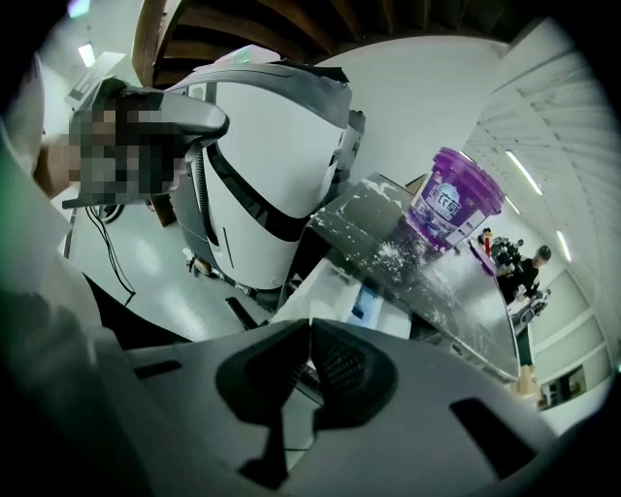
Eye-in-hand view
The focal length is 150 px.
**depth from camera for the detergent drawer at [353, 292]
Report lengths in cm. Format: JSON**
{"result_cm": 19.1}

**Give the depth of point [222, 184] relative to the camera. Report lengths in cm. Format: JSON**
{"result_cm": 35.3}

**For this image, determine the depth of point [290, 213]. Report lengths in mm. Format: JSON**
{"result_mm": 424}

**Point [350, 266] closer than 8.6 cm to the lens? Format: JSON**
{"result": false}

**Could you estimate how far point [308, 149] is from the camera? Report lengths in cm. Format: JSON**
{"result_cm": 31.1}

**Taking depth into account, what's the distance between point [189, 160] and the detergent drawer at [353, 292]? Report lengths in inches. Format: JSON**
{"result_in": 9.8}

